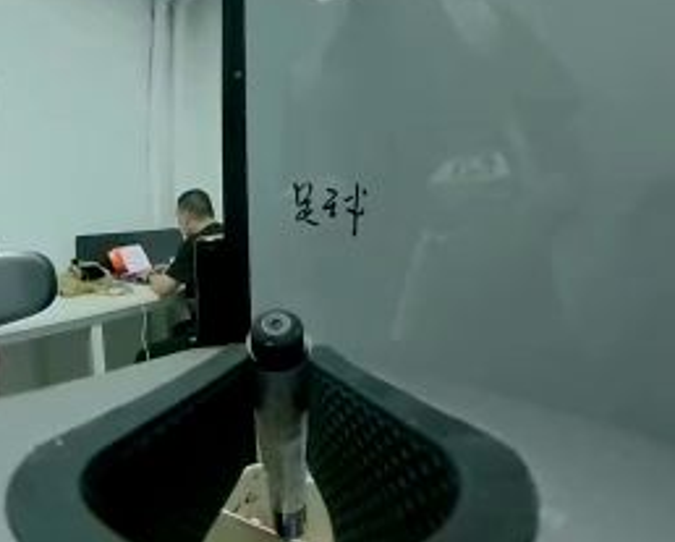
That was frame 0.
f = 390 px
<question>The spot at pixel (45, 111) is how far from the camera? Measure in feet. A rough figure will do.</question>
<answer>Approx. 6 feet.</answer>
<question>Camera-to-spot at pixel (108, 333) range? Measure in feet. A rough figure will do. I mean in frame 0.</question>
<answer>Approx. 7 feet.</answer>
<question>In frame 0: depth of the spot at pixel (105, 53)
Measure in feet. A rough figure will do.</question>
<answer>Approx. 6 feet.</answer>
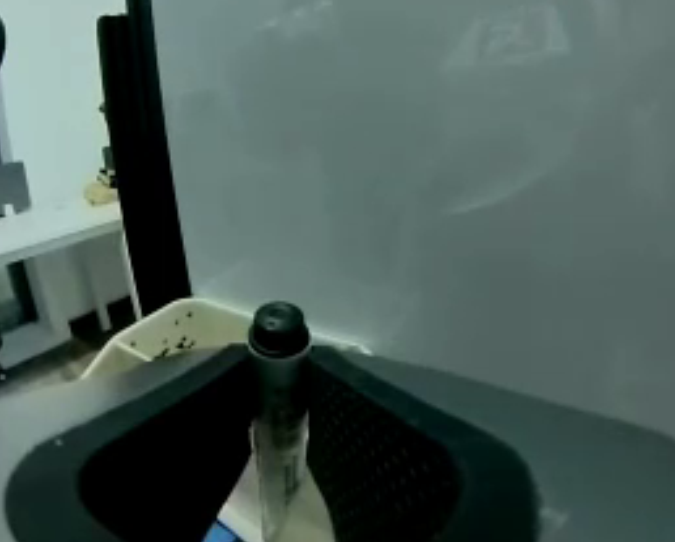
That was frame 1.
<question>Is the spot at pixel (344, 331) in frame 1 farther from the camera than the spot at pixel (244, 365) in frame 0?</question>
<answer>Yes.</answer>
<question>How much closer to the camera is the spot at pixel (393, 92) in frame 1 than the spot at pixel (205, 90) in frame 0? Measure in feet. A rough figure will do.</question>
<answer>7 feet.</answer>
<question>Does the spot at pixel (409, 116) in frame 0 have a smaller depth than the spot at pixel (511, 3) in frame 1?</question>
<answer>No.</answer>
